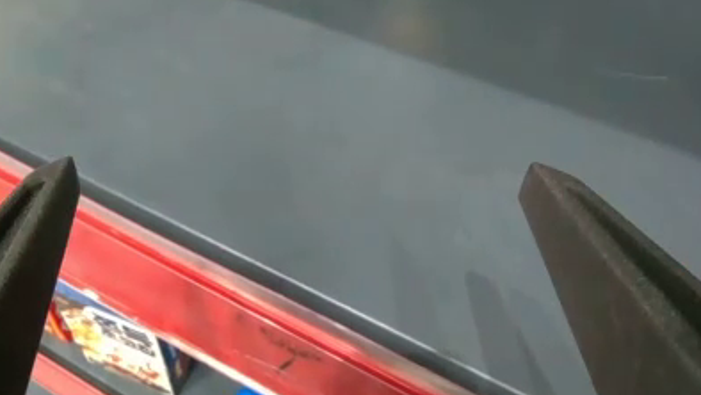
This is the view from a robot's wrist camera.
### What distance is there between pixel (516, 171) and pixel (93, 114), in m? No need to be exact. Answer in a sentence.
The vector from pixel (516, 171) to pixel (93, 114) has a length of 0.19 m.

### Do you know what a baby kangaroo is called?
A baby kangaroo is called a joey.

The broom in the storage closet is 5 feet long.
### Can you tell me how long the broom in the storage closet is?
The broom in the storage closet is 5 feet long.

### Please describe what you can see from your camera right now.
I'm looking down at an empty, smooth grey surface with a red strip along its front edge. Below it, at the lower left, is part of a box with a colourful printed front. The dark tips of my gripper show on the left and right.

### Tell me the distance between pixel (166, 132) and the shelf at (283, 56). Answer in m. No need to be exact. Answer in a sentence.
Going straight from pixel (166, 132) to the shelf at (283, 56) covers 0.08 m.

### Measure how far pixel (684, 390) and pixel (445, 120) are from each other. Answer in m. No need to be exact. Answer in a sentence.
The direct distance between pixel (684, 390) and pixel (445, 120) works out to 0.20 m.

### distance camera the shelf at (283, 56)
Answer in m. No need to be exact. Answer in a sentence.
The depth of the shelf at (283, 56) is 0.29 m.

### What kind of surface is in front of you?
It's a smooth grey shelf with a red front edge.

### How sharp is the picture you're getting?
Rather soft and blurry.

